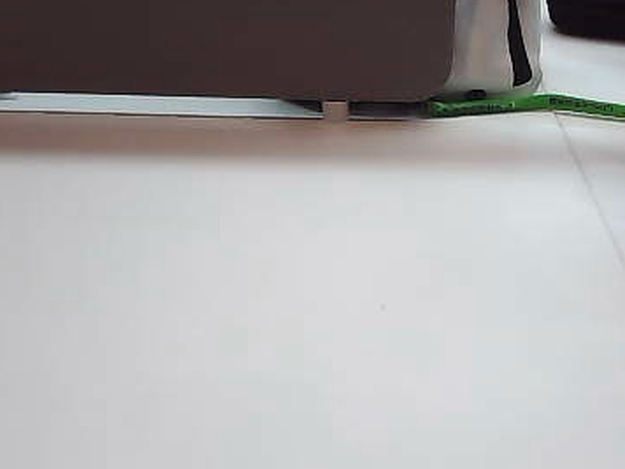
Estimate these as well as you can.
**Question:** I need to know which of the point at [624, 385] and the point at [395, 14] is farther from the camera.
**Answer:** The point at [395, 14] is further away.

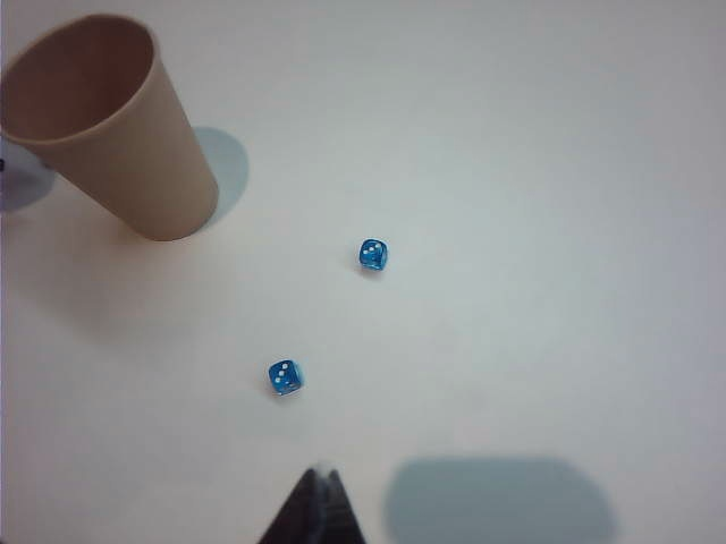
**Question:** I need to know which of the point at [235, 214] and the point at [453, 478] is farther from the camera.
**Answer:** The point at [235, 214] is further away.

